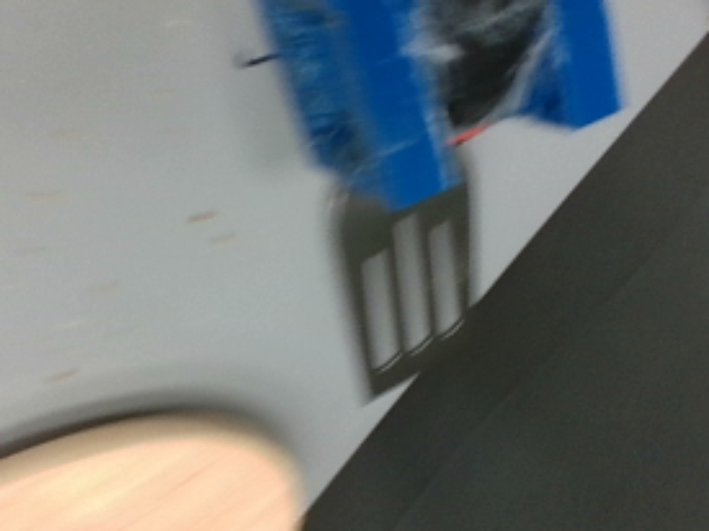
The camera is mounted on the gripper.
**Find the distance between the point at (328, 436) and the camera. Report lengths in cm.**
25.0 cm

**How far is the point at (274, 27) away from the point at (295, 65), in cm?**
0.8 cm

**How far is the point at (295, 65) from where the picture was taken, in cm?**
15.2 cm

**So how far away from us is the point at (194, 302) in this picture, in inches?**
7.5 in

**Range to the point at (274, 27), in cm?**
15.2 cm

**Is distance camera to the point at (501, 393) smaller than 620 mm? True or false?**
True

